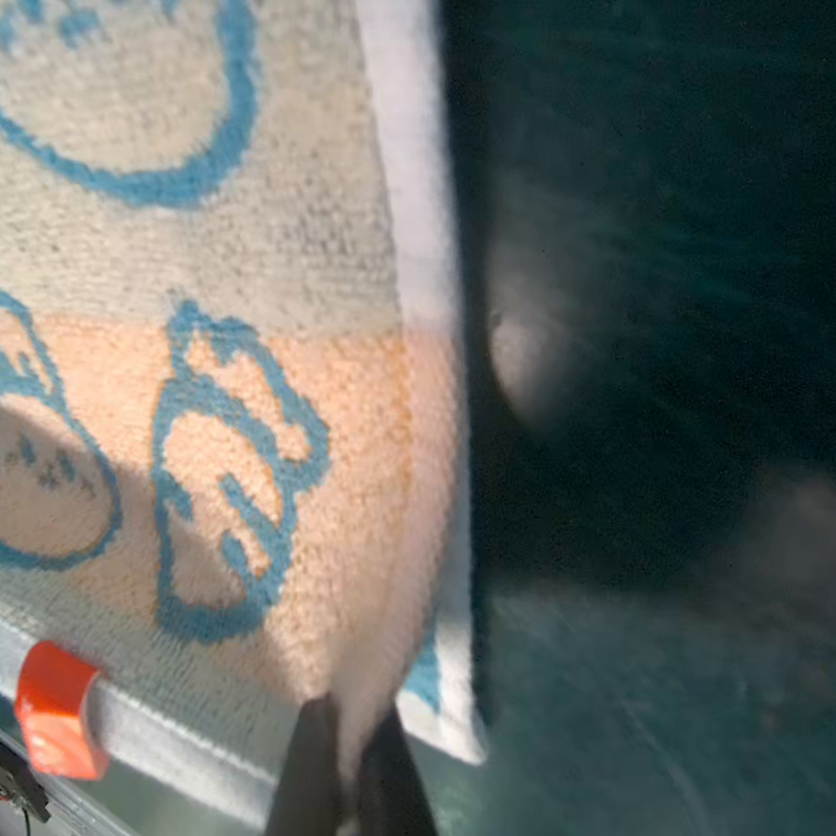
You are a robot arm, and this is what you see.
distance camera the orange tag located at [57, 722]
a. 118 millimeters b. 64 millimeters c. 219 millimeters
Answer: a
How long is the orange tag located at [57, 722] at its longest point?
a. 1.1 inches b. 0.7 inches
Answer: a
